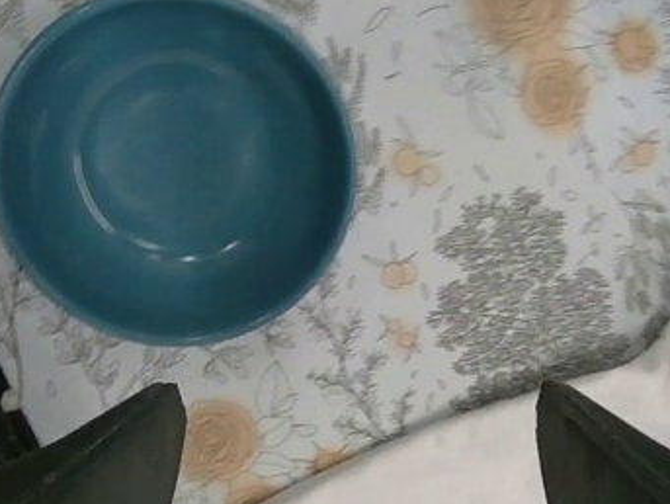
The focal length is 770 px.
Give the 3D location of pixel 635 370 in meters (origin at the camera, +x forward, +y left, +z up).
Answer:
(0.332, -0.133, -0.052)

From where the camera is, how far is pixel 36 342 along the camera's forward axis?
30.0 centimetres

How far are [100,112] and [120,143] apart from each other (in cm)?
1.3

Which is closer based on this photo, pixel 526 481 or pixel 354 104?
pixel 354 104

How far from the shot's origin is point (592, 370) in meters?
0.355

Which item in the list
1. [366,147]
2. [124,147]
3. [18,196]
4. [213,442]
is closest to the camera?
[18,196]

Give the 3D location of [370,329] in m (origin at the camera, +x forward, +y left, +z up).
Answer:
(0.326, -0.015, -0.033)

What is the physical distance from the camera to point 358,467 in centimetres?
33.5

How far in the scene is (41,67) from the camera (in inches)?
9.39

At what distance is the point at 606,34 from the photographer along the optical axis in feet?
1.018

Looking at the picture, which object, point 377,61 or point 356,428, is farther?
point 356,428

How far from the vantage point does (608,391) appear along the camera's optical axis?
13.02 inches

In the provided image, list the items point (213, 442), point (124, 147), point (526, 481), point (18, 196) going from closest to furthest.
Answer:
1. point (18, 196)
2. point (124, 147)
3. point (213, 442)
4. point (526, 481)

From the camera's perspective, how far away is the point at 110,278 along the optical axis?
10.89 inches

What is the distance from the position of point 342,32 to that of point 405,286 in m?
0.106

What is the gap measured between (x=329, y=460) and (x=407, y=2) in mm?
195

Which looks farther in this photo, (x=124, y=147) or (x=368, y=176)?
(x=368, y=176)

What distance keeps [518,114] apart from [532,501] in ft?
0.588

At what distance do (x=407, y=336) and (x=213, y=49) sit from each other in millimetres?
143

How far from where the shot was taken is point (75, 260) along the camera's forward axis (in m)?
0.269

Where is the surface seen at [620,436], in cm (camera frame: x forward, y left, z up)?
(10.4, -4.0, -2.6)

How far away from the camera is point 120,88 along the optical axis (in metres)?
0.272

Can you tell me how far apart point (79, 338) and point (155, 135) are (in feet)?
0.284
